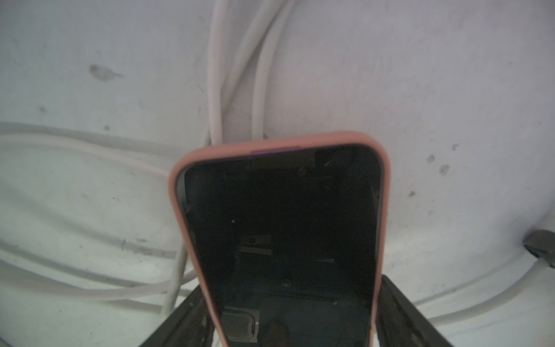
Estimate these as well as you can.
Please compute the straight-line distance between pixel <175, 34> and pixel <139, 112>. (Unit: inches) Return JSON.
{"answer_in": 1.1}
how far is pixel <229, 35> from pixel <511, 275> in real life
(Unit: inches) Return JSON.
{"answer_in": 7.9}
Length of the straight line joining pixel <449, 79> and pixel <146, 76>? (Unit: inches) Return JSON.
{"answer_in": 4.2}
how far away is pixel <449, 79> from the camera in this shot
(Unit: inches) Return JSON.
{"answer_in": 2.8}
